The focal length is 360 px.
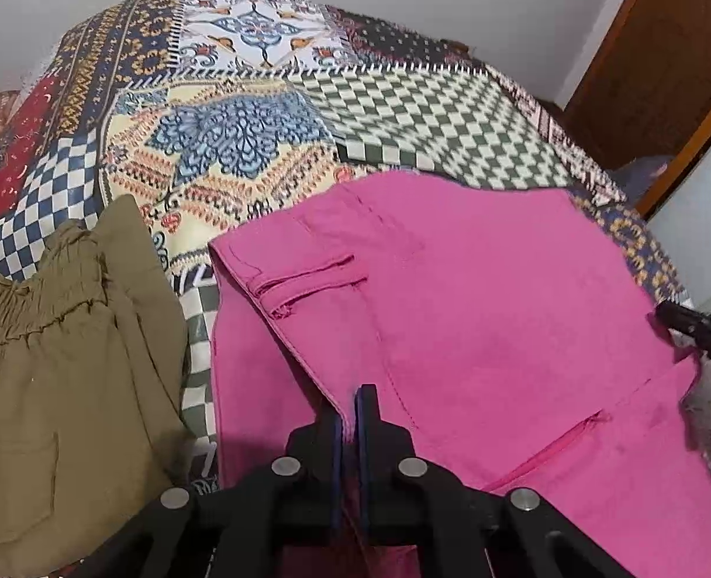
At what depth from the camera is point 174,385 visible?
132 millimetres

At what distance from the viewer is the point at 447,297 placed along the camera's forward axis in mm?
156

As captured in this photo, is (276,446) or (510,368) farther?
(510,368)

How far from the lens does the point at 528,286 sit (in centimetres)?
18.4

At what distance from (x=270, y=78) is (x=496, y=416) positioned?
355 millimetres

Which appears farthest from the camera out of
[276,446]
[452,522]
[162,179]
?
[162,179]

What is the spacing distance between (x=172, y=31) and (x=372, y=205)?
35.1cm

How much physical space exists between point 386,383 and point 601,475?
4.69 inches

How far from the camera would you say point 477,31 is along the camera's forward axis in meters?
1.283

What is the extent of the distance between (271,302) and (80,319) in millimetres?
107

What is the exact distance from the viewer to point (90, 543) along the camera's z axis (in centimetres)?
8.4

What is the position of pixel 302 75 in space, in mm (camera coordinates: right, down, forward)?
(-55, -228, 332)

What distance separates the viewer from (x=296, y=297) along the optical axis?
0.448 feet

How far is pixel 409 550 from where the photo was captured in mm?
86

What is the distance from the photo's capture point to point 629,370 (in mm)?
166

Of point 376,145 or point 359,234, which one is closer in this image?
point 359,234

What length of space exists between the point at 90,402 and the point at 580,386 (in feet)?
0.748

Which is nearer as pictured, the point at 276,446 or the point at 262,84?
the point at 276,446

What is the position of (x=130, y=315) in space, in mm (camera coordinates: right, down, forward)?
(-110, 12, 151)

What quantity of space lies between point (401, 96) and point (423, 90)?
0.100 ft

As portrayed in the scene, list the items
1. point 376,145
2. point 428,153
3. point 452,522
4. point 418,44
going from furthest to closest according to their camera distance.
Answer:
point 418,44 > point 428,153 > point 376,145 > point 452,522

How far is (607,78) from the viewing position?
1380 millimetres

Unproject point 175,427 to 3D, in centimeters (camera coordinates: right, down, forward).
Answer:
(-6.4, 4.8, 10.9)
